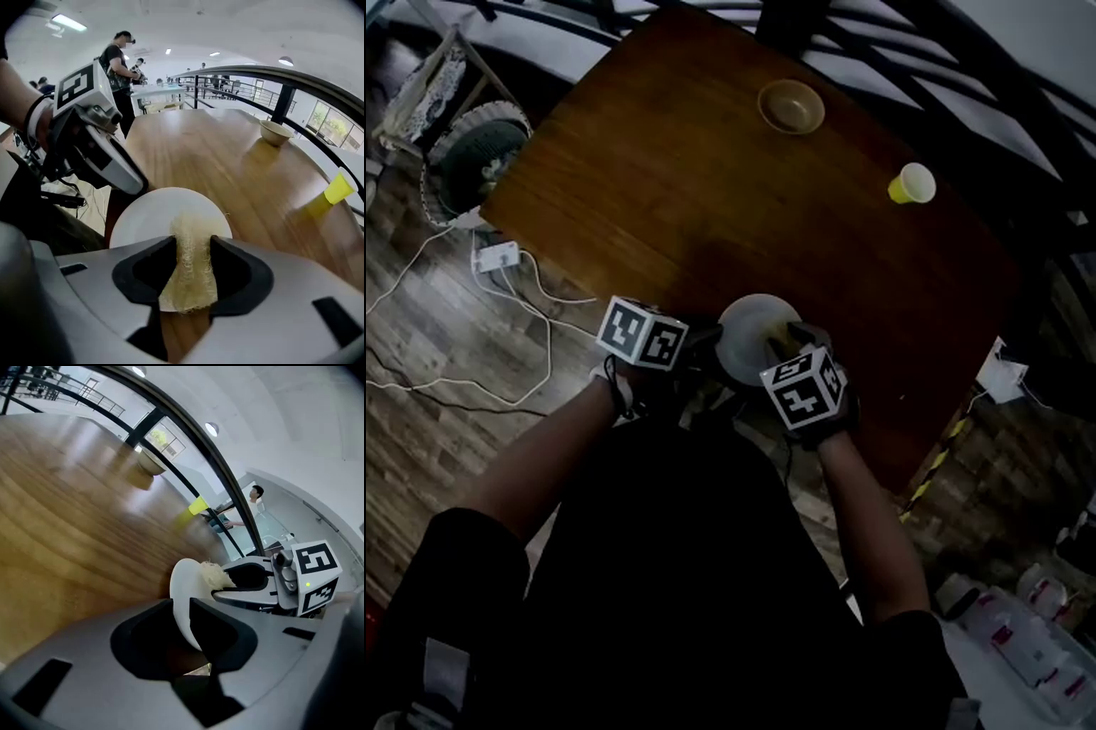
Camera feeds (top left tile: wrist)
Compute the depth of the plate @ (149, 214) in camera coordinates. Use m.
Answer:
0.144
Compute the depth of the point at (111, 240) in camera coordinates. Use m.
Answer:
0.122
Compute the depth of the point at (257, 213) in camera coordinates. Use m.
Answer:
0.139
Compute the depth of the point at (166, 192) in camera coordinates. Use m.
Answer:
0.163
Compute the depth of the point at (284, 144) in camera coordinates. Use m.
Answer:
0.268
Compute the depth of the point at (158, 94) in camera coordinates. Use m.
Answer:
1.303
